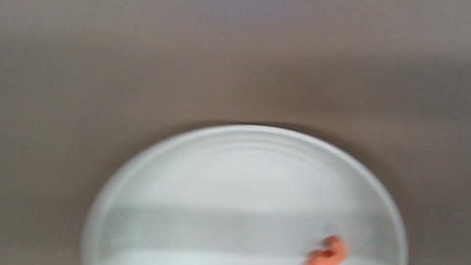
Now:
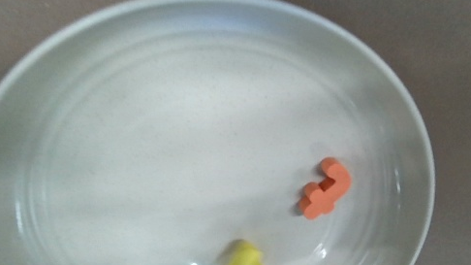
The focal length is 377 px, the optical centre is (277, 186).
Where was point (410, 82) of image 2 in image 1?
[403, 197]
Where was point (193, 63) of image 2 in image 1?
[257, 157]
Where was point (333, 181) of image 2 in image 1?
[334, 252]
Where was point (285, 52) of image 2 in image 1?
[320, 164]
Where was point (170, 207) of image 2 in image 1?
[214, 243]
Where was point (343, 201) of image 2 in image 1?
out of view
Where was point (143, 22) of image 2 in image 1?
[235, 132]
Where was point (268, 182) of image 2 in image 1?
[287, 242]
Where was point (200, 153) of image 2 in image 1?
[245, 213]
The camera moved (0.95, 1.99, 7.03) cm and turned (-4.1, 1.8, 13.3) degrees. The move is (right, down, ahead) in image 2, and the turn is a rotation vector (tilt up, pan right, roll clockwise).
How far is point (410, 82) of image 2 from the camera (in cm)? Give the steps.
In image 1: (403, 197)
Lens distortion: small
Corrected for the turn = (403, 197) rotated by (4.1, -1.8, -13.3) degrees = (386, 143)
Shift in y = 143 − 82 = 61 px
Pixels from centre = 143 − 186 = -43 px
Depth = (focal length × move down − pixels from centre × move ahead) / shift = (377 × 1.99 − (-43) × 7.03) / 61 = (750.23 − (-302.29)) / 61 = 1052.52 / 61 = 17.3 cm
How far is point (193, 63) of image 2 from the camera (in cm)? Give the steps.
In image 1: (257, 157)
Lens distortion: small
Corrected for the turn = (257, 157) rotated by (4.1, -1.8, -13.3) degrees = (236, 137)
Shift in y = 137 − 63 = 74 px
Pixels from centre = 137 − 186 = -49 px
Depth = (focal length × move down − pixels from centre × move ahead) / shift = (377 × 1.99 − (-49) × 7.03) / 74 = (750.23 − (-344.47)) / 74 = 1094.7 / 74 = 14.8 cm
